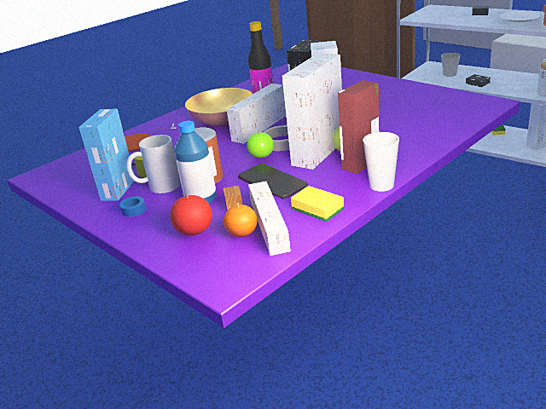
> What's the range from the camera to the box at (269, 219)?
3.4 feet.
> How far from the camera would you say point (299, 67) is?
4.1 feet.
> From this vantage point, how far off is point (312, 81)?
4.0 feet.
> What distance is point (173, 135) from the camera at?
5.0 feet.
